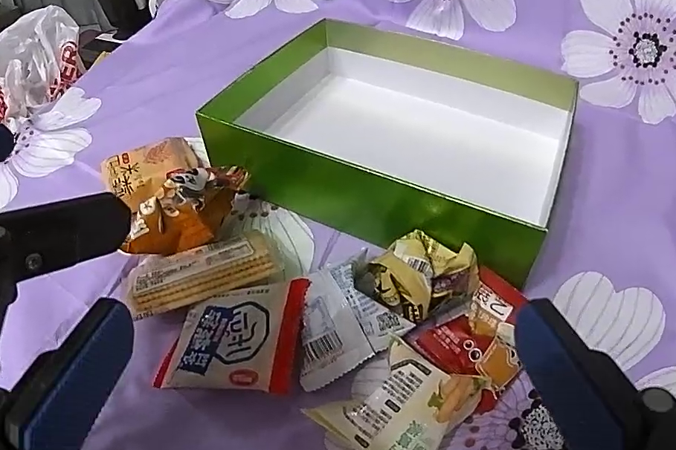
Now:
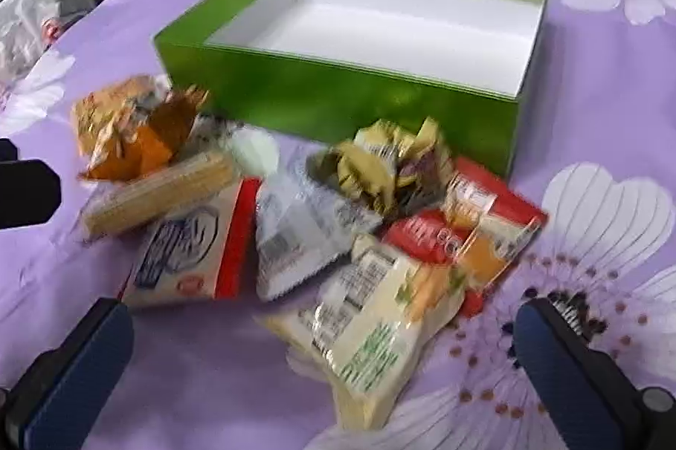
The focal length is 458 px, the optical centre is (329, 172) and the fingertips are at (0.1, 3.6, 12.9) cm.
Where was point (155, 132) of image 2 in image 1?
[198, 214]
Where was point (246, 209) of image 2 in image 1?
[295, 309]
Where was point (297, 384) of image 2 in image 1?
out of view
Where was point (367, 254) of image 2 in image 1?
[408, 364]
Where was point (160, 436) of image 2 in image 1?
out of view
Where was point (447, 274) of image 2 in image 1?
[471, 381]
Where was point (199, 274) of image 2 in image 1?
[252, 369]
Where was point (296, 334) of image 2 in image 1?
[340, 427]
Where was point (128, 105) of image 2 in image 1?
[173, 183]
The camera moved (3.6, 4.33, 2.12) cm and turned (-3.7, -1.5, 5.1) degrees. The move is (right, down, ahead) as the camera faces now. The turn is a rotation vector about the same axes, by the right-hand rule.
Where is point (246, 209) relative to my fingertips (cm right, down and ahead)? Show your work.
Match in image 1: (295, 309)
Lens distortion: small
Corrected for the turn = (295, 309) rotated by (3.7, 1.5, -5.1) degrees = (318, 279)
Parallax in x = 318 − 246 = 72 px
Pixels from centre = 318 − 329 = -11 px
Depth = (focal length × move right − pixels from centre × move ahead) ÷ parallax = (458 × 3.6 − (-11) × 2.12) ÷ 72 = (1648.8 − (-23.32)) ÷ 72 = 1672.12 ÷ 72 = 23.2 cm
Right of the camera = (x − centre x) × depth ÷ focal length = (246 − 329) × 23.2 ÷ 458 = -4.2 cm
Down from the camera = (y − centre y) × depth ÷ focal length = (209 − 172) × 23.2 ÷ 458 = 1.9 cm
Offset = (right, down, depth) − fingertips = (-4.2, 1.9, 23.2) − (0.1, 3.6, 12.9) = (-4.3, -1.7, 10.3) cm
If I closed now, would that point be between the fingertips? no
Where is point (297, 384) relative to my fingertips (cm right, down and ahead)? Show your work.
Match in image 1: out of view, so can't triangulate
Estimated depth ≈ 19.7 cm
Right of the camera ≈ -1.5 cm
Down from the camera ≈ 9.9 cm
Offset = (right, down, depth) − fingertips = (-1.5, 9.9, 19.7) − (0.1, 3.6, 12.9) = (-1.6, 6.3, 6.8) cm
If I closed now, would that point be between the fingertips? no
